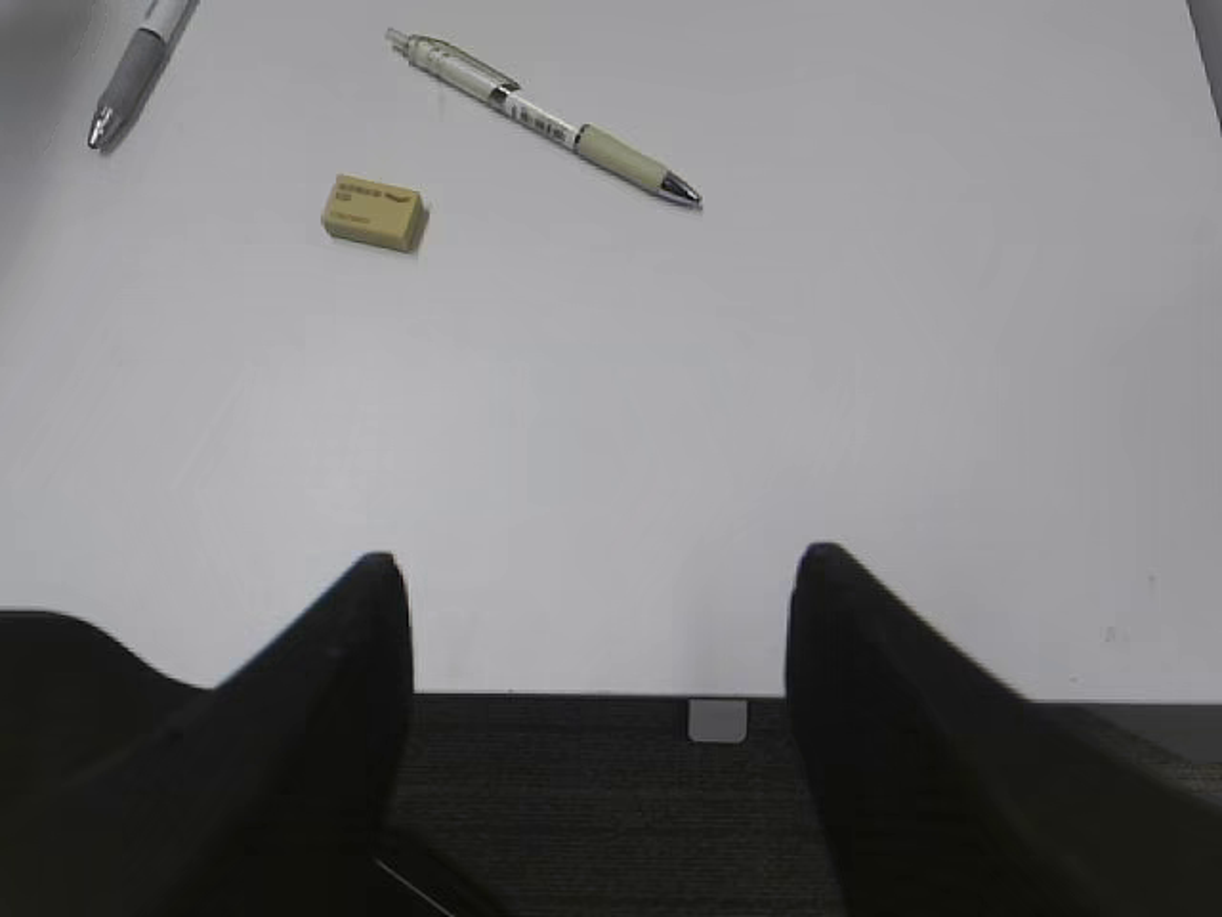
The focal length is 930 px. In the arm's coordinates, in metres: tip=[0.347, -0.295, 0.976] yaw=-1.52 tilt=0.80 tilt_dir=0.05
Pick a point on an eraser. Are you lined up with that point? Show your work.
Eraser: pixel (367, 211)
Going straight down, the gripper lands at: (591, 768)
Error right in the picture ≈ -0.084 m
Error up in the picture ≈ 0.180 m
Picture right, in the arm's axes = (cos(yaw), sin(yaw)) = (cos(-1.52), sin(-1.52)) = (0.051, -0.999)
Picture up, in the arm's axes = (-sin(yaw), cos(yaw)) = (0.999, 0.051)
Move = error right × picture right + error up × picture up = -0.084 × (0.051, -0.999) + 0.180 × (0.999, 0.051) = (0.176, 0.093) m
New position = tip + move = (0.347, -0.295) + (0.176, 0.093) = (0.523, -0.202) m
Distance to move = √(0.176² + 0.093²) = 0.199 m
Lined up (within 0.02 m)? 0.199 ≥ 0.02, so no
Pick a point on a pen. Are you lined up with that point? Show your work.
Pen: pixel (434, 56)
Going straight down, the gripper lands at: (591, 768)
Error right in the picture ≈ -0.063 m
Error up in the picture ≈ 0.255 m
Picture right, in the arm's axes = (cos(yaw), sin(yaw)) = (cos(-1.52), sin(-1.52)) = (0.051, -0.999)
Picture up, in the arm's axes = (-sin(yaw), cos(yaw)) = (0.999, 0.051)
Move = error right × picture right + error up × picture up = -0.063 × (0.051, -0.999) + 0.255 × (0.999, 0.051) = (0.252, 0.076) m
New position = tip + move = (0.347, -0.295) + (0.252, 0.076) = (0.599, -0.219) m
Distance to move = √(0.252² + 0.076²) = 0.263 m
Lined up (within 0.02 m)? 0.263 ≥ 0.02, so no
